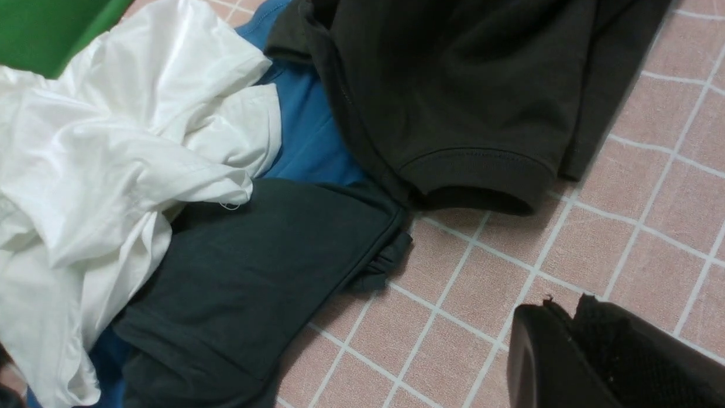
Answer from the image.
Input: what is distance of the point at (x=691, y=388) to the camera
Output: That's 3.3 in.
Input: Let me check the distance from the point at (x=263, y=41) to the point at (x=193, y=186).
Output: 6.0 in or so.
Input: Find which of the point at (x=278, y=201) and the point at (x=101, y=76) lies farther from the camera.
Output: The point at (x=101, y=76).
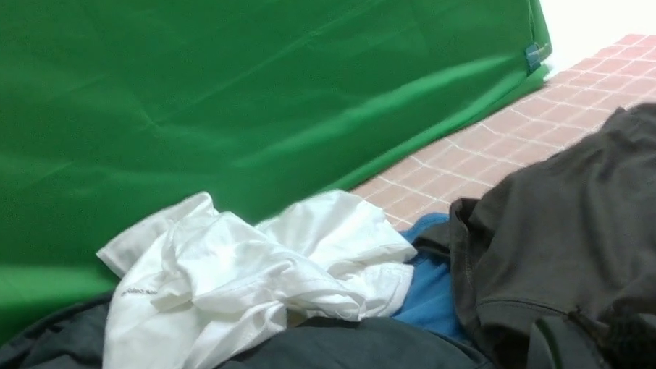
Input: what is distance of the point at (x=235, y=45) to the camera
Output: That's 26.1 in.
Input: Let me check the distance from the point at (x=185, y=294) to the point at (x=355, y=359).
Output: 6.4 in or so.
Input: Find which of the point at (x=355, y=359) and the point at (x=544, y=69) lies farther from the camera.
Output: The point at (x=544, y=69).
